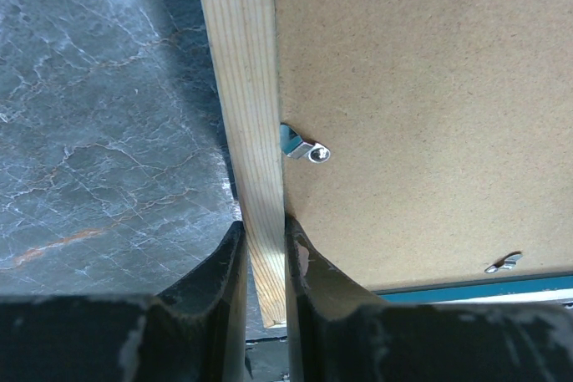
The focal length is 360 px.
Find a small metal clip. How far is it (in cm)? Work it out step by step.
Pixel: (508, 262)
Edge pixels: (490, 273), (521, 255)
Apparent size = sqrt((521 - 490)^2 + (273 - 255)^2) = 36 px
Actual size: about 1.9 cm
Distance = focal length * actual size / apparent size = 360 * 1.9 / 36 = 19.0 cm
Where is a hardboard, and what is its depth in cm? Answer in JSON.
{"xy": [448, 78], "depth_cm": 10.5}
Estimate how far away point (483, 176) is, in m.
0.138
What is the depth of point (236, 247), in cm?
11.2
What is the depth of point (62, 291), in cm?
19.8
